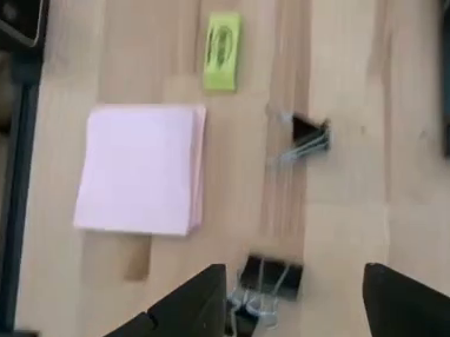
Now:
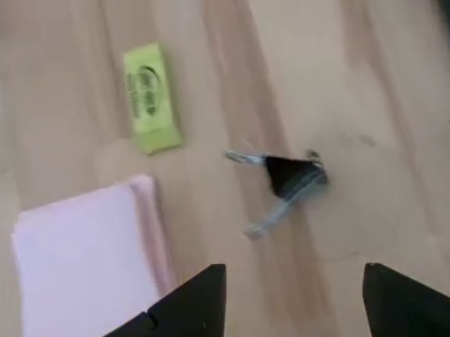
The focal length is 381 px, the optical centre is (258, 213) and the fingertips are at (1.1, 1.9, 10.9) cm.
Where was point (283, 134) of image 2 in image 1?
[307, 106]
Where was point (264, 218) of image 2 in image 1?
[277, 157]
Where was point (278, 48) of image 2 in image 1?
[322, 47]
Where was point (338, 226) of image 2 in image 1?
[325, 180]
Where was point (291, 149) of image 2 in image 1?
[310, 117]
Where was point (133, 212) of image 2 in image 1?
[189, 130]
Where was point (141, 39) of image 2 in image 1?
[227, 6]
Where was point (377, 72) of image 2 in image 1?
[384, 86]
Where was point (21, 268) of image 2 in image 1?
[88, 150]
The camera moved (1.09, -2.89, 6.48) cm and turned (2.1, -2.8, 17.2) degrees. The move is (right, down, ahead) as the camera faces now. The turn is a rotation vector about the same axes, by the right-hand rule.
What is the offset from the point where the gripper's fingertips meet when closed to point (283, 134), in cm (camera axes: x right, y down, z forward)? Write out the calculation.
Match in image 1: (307, 106)
Lens distortion: small
Corrected for the turn = (307, 106) rotated by (-2.1, 2.8, -17.2) degrees = (293, 108)
Shift in y = 108 − 134 = -26 px
Pixels from centre = 108 − 213 = -105 px
Depth = (focal length × move down − pixels from centre × move ahead) / shift = (381 × (-2.89) − (-105) × 6.48) / (-26) = (-1101.09 − (-680.4)) / (-26) = -420.69 / (-26) = 16.2 cm
Right of the camera = (x − centre x) × depth / focal length = (283 − 258) × 16.2 / 381 = 1.1 cm
Down from the camera = (y − centre y) × depth / focal length = (134 − 213) × 16.2 / 381 = -3.4 cm
From the fingertips = (right, down, depth) − fingertips = (1.1, -3.4, 16.2) − (1.1, 1.9, 10.9) = (0.0, -5.3, 5.3) cm
If I closed now, would that point be between the fingertips? no
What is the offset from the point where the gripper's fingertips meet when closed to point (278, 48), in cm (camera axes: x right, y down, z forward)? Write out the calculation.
Match in image 1: (322, 47)
Lens distortion: small
Corrected for the turn = (322, 47) rotated by (-2.1, 2.8, -17.2) degrees = (290, 48)
Shift in x = 290 − 278 = 12 px
Pixels from centre = 290 − 258 = 32 px
Depth = (focal length × move right − pixels from centre × move ahead) / shift = (381 × 1.09 − 32 × 6.48) / 12 = (415.29 − 207.36) / 12 = 207.93 / 12 = 17.3 cm
Right of the camera = (x − centre x) × depth / focal length = (278 − 258) × 17.3 / 381 = 0.9 cm
Down from the camera = (y − centre y) × depth / focal length = (48 − 213) × 17.3 / 381 = -7.5 cm
From the fingertips = (right, down, depth) − fingertips = (0.9, -7.5, 17.3) − (1.1, 1.9, 10.9) = (-0.2, -9.4, 6.4) cm
If I closed now, would that point be between the fingertips? no
